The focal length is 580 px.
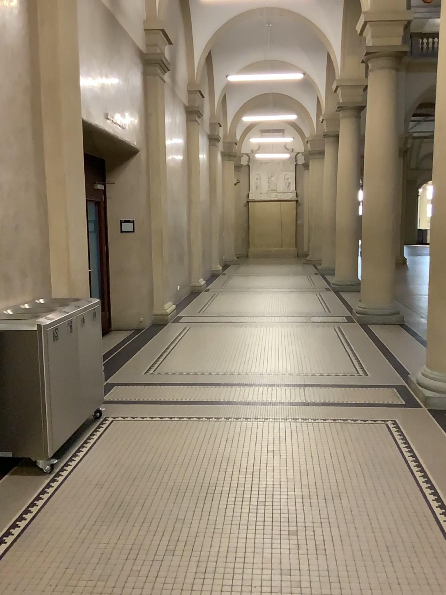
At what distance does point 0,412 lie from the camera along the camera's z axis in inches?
153

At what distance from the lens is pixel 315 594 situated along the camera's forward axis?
101 inches

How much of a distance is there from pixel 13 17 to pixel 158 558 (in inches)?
154

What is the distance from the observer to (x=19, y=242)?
4.62 m

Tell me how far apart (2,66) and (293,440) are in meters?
3.47

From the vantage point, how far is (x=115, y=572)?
2752 millimetres

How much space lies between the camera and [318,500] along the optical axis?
338 centimetres

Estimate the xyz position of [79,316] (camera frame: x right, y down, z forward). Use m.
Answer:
(-1.10, 0.15, 4.51)

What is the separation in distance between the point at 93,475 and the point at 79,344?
113 centimetres

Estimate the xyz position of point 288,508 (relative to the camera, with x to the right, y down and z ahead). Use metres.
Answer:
(0.37, 1.19, 3.29)

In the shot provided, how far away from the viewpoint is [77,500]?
11.3ft

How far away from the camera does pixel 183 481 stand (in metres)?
3.67

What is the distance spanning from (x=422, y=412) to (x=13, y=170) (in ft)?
12.4

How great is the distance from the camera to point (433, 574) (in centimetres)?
266

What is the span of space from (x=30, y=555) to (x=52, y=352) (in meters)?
1.35

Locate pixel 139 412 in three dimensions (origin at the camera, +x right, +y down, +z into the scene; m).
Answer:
(-0.70, 0.98, 4.99)

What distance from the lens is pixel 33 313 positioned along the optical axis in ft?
14.0
